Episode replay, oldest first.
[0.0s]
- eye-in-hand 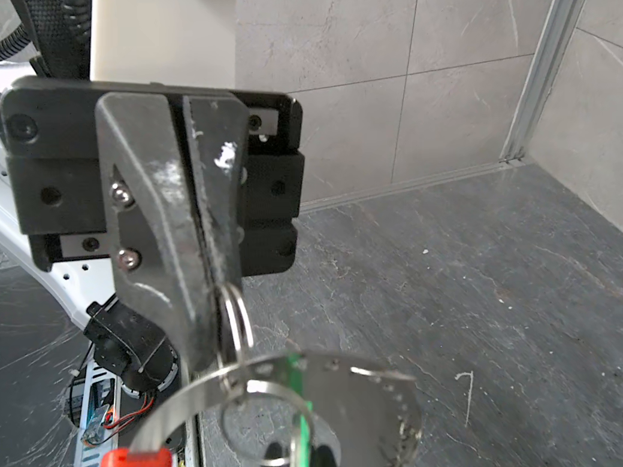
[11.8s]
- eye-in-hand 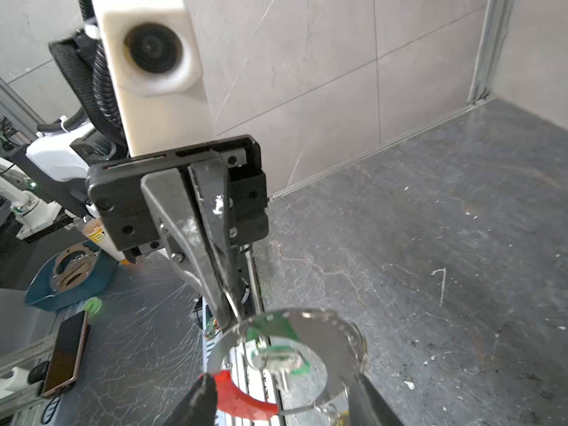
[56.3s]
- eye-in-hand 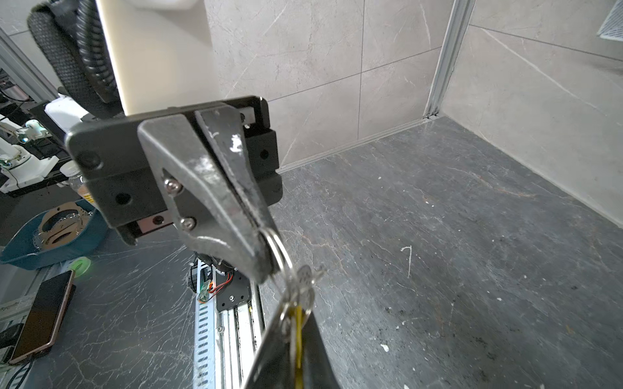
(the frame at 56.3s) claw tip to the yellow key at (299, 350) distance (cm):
3
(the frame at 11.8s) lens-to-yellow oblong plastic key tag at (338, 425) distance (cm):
36
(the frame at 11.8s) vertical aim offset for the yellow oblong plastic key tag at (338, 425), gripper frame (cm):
down: 30
